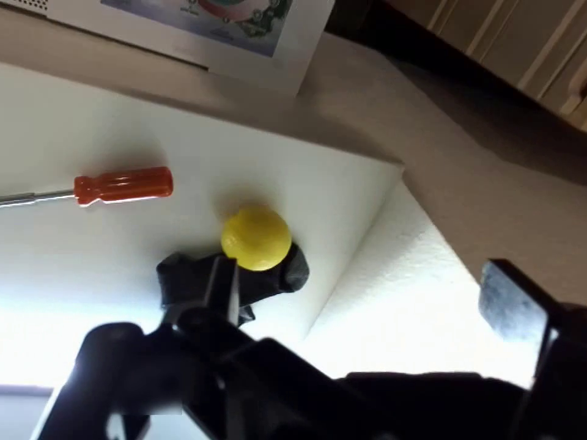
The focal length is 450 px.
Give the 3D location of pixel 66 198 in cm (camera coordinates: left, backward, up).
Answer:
(22.0, -42.9, 2.0)

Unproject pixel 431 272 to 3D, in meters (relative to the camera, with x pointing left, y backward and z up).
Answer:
(-0.130, -0.425, -0.050)

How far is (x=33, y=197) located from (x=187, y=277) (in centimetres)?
16.7

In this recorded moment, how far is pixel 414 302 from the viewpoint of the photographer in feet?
1.466

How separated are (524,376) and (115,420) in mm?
335

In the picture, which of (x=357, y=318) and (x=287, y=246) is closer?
(x=287, y=246)

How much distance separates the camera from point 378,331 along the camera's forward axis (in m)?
0.501

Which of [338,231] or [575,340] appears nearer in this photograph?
[575,340]

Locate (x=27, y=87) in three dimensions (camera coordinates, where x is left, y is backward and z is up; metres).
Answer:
(0.215, -0.357, 0.107)

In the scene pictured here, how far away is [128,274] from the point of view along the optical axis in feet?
1.660

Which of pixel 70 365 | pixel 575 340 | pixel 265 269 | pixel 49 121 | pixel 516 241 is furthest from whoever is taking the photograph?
pixel 70 365

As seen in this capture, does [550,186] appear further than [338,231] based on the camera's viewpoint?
Yes

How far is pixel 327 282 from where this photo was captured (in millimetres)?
574

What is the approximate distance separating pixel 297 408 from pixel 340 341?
1.672 feet

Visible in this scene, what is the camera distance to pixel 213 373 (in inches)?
3.93

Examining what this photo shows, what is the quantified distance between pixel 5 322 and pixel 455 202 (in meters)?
0.523

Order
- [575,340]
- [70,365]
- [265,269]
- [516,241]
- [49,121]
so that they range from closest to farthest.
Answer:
[575,340] < [49,121] < [516,241] < [265,269] < [70,365]

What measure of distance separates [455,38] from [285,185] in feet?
1.663

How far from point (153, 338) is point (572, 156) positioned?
0.972 m

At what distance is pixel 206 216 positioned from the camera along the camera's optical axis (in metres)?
0.473

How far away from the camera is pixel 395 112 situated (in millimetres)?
683

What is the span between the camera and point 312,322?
623mm

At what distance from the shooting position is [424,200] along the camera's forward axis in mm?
446
